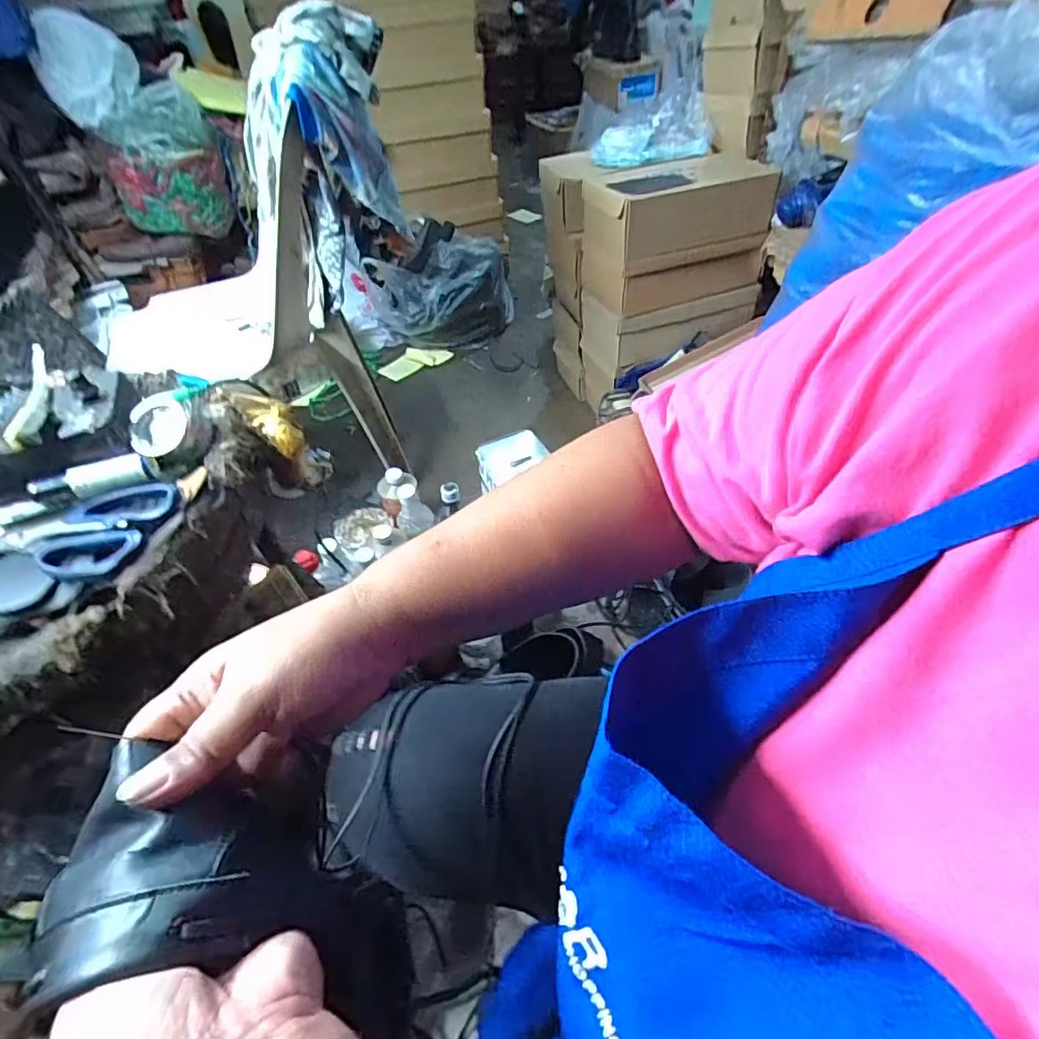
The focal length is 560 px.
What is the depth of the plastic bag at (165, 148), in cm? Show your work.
Edges: (154, 81), (217, 239)
Real size ≈ 41.7 cm
Apparent size = √((217 - 154)² + (239 - 81)²) = 170 px
Distance = focal length · real size / apparent size = 560 · 41.7 / 170 = 137.4 cm
